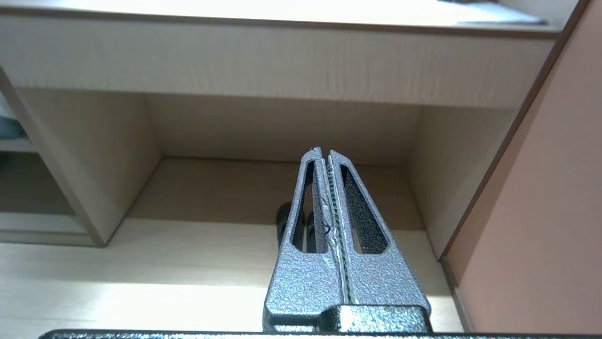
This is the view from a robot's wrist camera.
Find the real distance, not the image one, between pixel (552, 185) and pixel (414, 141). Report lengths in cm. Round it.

72 centimeters

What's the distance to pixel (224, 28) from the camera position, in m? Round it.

0.59 meters

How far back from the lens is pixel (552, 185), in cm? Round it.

59 centimeters

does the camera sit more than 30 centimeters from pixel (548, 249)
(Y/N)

Y

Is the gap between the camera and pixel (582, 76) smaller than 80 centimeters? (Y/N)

Y

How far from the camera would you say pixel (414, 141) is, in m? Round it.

1.30 meters

